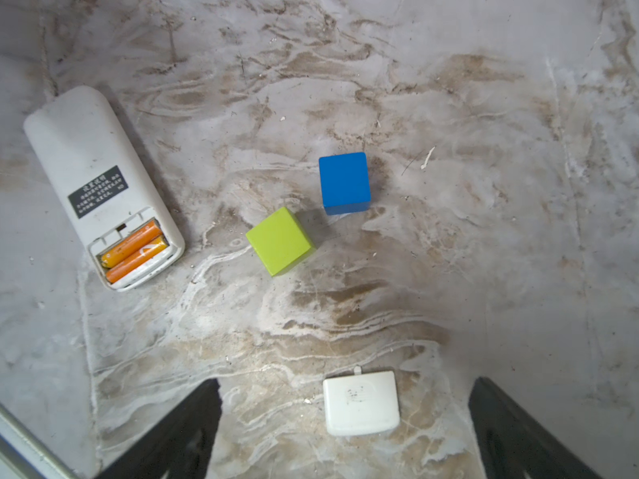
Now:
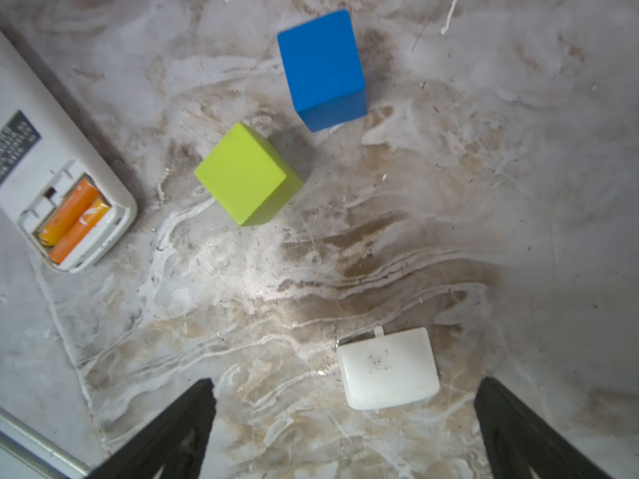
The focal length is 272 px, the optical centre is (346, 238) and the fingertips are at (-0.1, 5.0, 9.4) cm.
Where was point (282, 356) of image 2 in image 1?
[277, 384]
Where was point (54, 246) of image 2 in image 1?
[112, 268]
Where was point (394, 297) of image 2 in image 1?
[372, 344]
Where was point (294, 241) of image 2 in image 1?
[302, 291]
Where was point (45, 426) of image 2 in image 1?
[44, 429]
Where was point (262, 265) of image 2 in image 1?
[274, 306]
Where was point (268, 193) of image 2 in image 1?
[296, 256]
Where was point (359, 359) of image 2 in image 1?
[340, 391]
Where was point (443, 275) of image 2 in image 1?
[409, 332]
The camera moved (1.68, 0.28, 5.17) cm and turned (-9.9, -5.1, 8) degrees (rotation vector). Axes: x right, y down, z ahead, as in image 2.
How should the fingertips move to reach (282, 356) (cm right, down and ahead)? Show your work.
Same point in image 1: (277, 384)
Lens distortion: small
Without the rotation = (277, 384) rotated by (9.9, 5.1, -8) degrees = (322, 332)
Disparity in x = 322 − 282 = 40 px
Pixels from centre = 322 − 346 = -24 px
Depth = (focal length × move right − pixels from centre × move ahead) ÷ disparity = (272 × 1.68 − (-24) × 5.17) ÷ 40 = (456.96 − (-124.08)) ÷ 40 = 581.04 ÷ 40 = 14.5 cm
Right of the camera ≈ -3.4 cm
Down from the camera ≈ 5.9 cm
From the fingertips = (right, down, depth) − fingertips = (-3.4, 5.9, 14.5) − (-0.1, 5.0, 9.4) = (-3.3, 0.9, 5.1) cm
Is that point where the fingertips would close? no
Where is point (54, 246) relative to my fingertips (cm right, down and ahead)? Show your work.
Same point in image 1: (112, 268)
Lens distortion: small
Without the rotation = (112, 268) rotated by (9.9, 5.1, -8) degrees = (157, 249)
Disparity in x = 157 − 54 = 103 px
Pixels from centre = 157 − 346 = -189 px
Depth = (focal length × move right − pixels from centre × move ahead) ÷ disparity = (272 × 1.68 − (-189) × 5.17) ÷ 103 = (456.96 − (-977.13)) ÷ 103 = 1434.09 ÷ 103 = 13.9 cm
Right of the camera = (x − centre x) × depth ÷ focal length = (54 − 346) × 13.9 ÷ 272 = -14.9 cm
Down from the camera = (y − centre y) × depth ÷ focal length = (246 − 238) × 13.9 ÷ 272 = 0.4 cm
From the fingertips = (right, down, depth) − fingertips = (-14.9, 0.4, 13.9) − (-0.1, 5.0, 9.4) = (-14.8, -4.6, 4.5) cm
Is that point where the fingertips would close? no
